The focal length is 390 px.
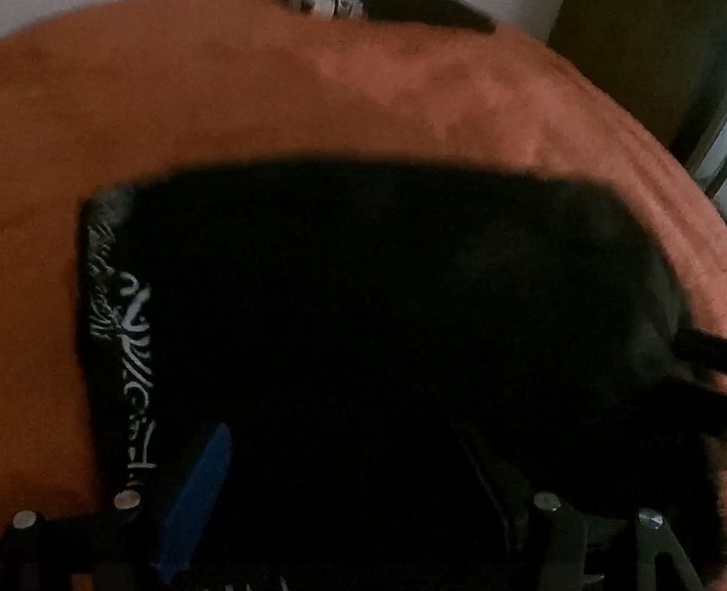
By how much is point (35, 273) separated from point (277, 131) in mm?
154

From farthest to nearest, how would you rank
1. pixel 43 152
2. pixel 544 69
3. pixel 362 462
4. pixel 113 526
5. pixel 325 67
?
1. pixel 544 69
2. pixel 325 67
3. pixel 43 152
4. pixel 362 462
5. pixel 113 526

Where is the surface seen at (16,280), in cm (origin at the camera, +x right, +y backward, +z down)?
(-15.9, -12.5, -1.1)

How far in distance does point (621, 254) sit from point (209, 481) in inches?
9.42

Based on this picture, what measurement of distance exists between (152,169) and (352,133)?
11.7 centimetres

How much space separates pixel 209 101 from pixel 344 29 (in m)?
0.221

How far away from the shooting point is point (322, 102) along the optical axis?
0.237 meters

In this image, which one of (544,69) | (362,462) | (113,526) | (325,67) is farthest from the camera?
(544,69)

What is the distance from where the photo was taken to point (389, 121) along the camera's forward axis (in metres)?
0.234

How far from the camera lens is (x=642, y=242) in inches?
8.38

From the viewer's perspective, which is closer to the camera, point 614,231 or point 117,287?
point 117,287

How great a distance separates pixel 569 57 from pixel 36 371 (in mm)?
1425

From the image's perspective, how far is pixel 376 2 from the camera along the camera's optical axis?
1.416 feet

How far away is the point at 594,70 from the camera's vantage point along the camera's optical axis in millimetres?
897

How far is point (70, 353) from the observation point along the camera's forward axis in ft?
0.379

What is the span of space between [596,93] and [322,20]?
15.67 inches

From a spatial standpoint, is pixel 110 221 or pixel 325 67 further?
pixel 325 67

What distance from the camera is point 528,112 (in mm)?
297

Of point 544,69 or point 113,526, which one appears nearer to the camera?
point 113,526

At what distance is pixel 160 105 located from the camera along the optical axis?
216 mm

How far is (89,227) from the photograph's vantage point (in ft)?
0.467

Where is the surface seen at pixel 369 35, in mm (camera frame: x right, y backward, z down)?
(12, -349, -282)

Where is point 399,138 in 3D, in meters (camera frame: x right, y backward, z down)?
(0.023, -0.222, -0.096)
